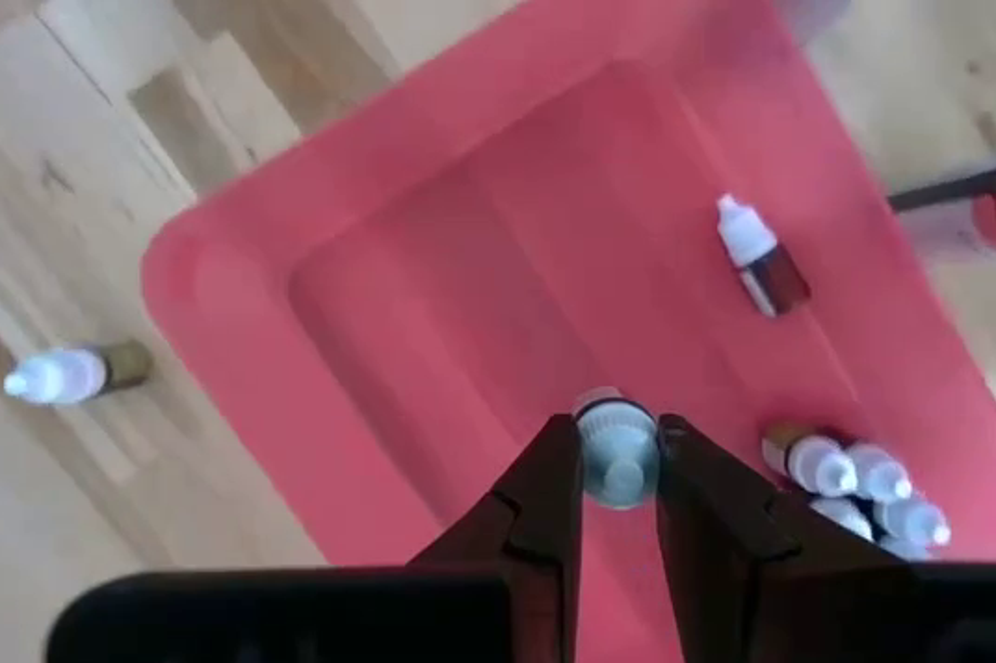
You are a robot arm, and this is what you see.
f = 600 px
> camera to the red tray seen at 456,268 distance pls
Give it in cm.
It's about 23 centimeters away.
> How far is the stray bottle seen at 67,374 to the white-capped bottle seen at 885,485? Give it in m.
~0.26 meters
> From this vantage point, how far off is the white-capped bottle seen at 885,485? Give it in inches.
8 inches.
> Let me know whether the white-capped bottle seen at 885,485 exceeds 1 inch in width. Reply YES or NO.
NO
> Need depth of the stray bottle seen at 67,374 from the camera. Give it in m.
Somewhere near 0.18 meters.
